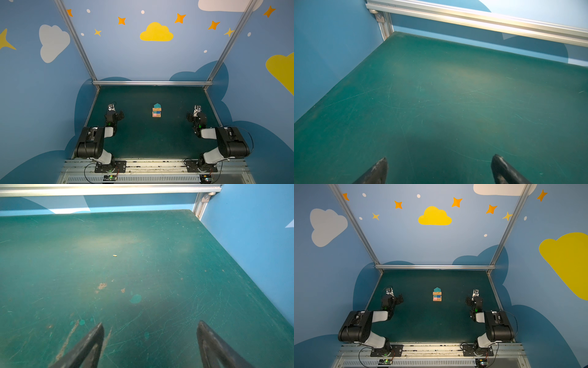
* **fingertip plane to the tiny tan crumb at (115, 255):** 165 mm
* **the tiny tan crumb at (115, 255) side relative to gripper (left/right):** Left
